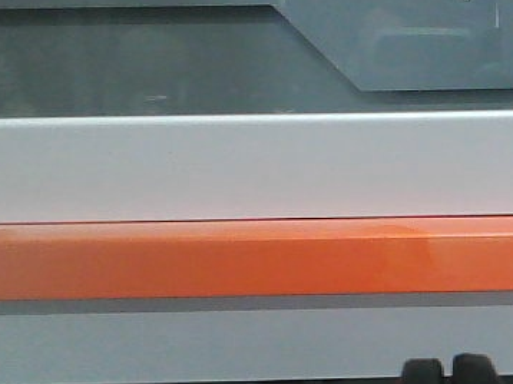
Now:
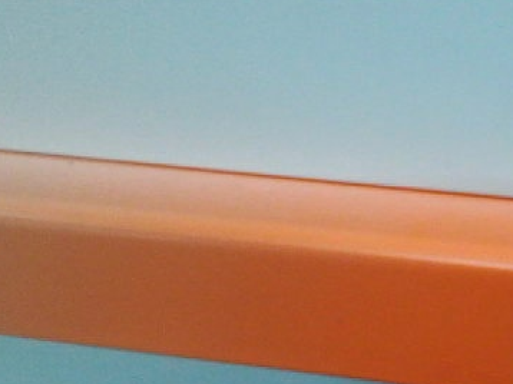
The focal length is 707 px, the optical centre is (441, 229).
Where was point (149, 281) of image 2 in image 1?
[100, 259]
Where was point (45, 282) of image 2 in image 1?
[49, 266]
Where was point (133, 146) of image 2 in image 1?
[87, 210]
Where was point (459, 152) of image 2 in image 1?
[239, 197]
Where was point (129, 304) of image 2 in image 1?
[90, 271]
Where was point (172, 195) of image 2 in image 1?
[108, 225]
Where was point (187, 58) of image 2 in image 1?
[114, 166]
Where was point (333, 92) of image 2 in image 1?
[181, 175]
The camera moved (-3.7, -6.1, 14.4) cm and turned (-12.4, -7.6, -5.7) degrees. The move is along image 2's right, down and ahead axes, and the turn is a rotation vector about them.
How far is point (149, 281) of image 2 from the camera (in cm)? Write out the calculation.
Same point in image 1: (100, 259)
Lens distortion: small
With the camera's turn undone = (100, 259) rotated by (12.4, 7.6, 5.7) degrees = (210, 79)
Disparity in y = 79 - 281 = -202 px
Pixels from centre = 79 - 229 = -150 px
Depth = (focal length × move down - pixels from centre × move ahead) / disparity = (707 × (-6.1) - (-150) × 14.4) / (-202) = (-4312.7 - (-2160)) / (-202) = -2152.7 / (-202) = 10.7 cm
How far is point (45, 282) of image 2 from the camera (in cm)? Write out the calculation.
Same point in image 1: (49, 266)
Lens distortion: small
With the camera's turn undone = (49, 266) rotated by (12.4, 7.6, 5.7) degrees = (164, 81)
Disparity in y = 81 - 282 = -201 px
Pixels from centre = 81 - 229 = -148 px
Depth = (focal length × move down - pixels from centre × move ahead) / disparity = (707 × (-6.1) - (-148) × 14.4) / (-201) = (-4312.7 - (-2131.2)) / (-201) = -2181.5 / (-201) = 10.9 cm
